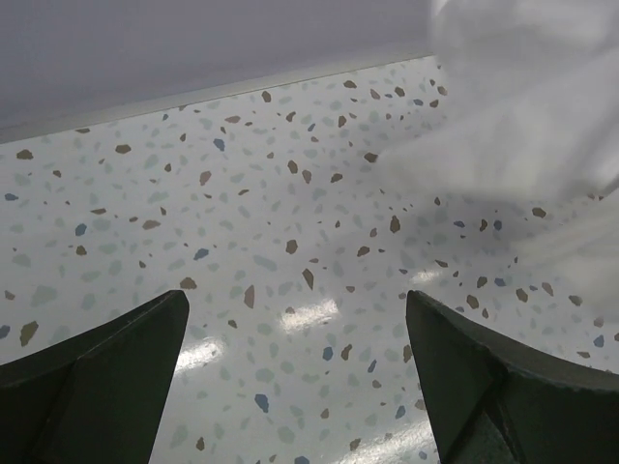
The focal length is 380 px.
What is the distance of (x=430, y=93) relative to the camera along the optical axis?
23.00 inches

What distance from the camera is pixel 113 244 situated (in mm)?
446

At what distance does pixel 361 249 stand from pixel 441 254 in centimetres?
10.8

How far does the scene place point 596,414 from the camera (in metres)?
0.050

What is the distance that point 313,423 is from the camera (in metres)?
0.408

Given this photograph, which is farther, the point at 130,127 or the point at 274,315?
the point at 130,127

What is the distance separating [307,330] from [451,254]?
214mm

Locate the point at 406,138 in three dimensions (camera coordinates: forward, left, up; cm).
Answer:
(54.9, -13.3, 14.1)

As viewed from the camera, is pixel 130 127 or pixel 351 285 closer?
pixel 351 285

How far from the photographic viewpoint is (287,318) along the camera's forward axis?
17.42 inches

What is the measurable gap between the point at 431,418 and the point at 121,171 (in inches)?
18.86

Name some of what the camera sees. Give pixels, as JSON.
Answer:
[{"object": "white cloth", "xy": [521, 97]}]

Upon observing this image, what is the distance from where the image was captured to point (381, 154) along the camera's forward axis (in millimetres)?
535

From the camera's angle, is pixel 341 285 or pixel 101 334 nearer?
pixel 101 334

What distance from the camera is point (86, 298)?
42.2 centimetres

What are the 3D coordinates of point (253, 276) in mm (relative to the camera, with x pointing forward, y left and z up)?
(454, 74, -50)

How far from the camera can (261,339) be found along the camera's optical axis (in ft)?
1.415

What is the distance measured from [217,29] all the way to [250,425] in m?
0.459
